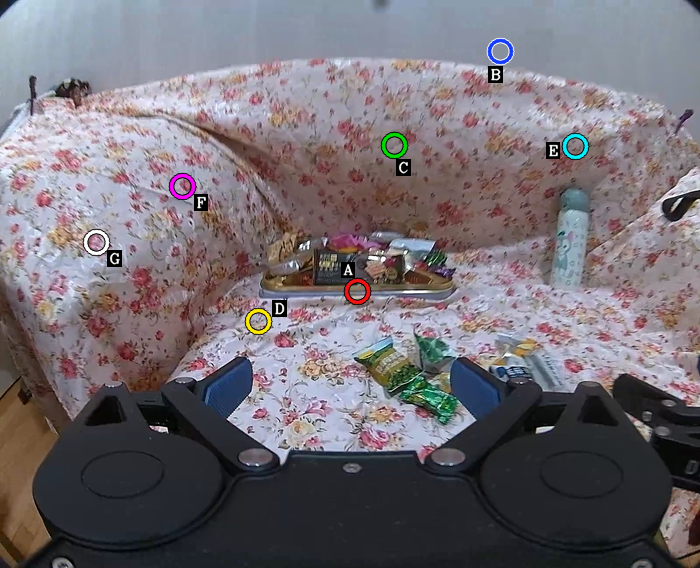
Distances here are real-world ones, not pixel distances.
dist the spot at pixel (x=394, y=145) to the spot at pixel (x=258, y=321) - 36.2 cm.
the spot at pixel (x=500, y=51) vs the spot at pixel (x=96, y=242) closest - The spot at pixel (x=96, y=242).
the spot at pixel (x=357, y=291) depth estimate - 47.3 cm.
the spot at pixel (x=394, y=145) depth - 51.7 cm.
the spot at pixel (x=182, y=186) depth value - 41.6 cm.
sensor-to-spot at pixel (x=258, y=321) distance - 44.3 cm.
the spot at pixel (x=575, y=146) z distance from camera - 44.5 cm.
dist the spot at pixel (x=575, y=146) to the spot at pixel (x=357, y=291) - 47.1 cm.
